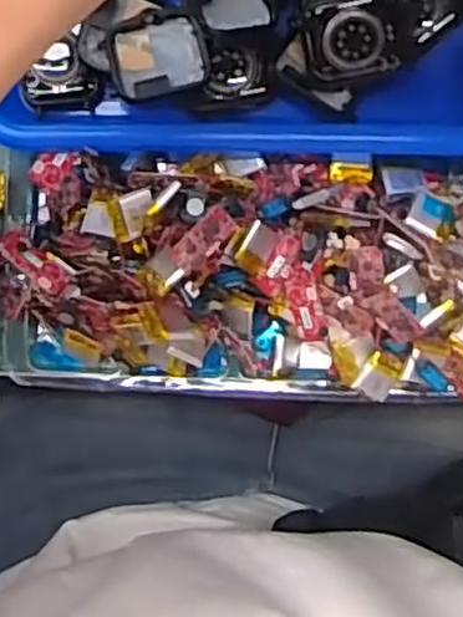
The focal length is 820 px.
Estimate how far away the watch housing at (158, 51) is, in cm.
35.8
